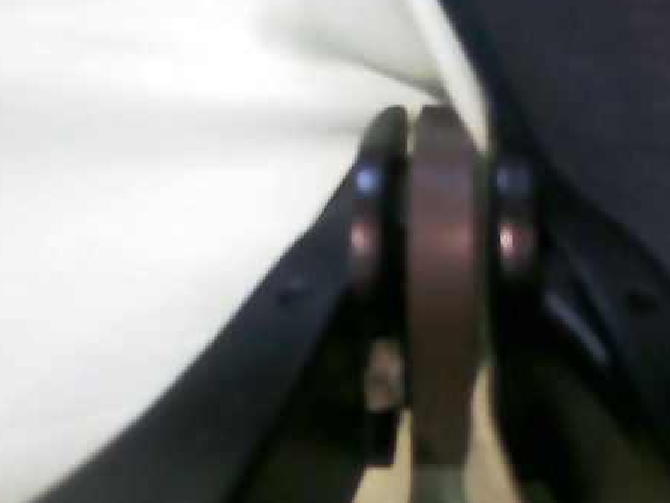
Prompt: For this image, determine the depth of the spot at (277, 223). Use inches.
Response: Approx. 5.5 inches.

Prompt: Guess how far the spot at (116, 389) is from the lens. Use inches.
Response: Approx. 5.9 inches.

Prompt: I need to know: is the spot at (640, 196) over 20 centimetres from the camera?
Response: No.

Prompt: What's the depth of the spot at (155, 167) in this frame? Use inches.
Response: Approx. 5.8 inches.

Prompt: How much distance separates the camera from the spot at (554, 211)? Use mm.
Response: Approx. 95 millimetres.

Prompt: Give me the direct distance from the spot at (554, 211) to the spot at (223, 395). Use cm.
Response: Approx. 4.4 centimetres.

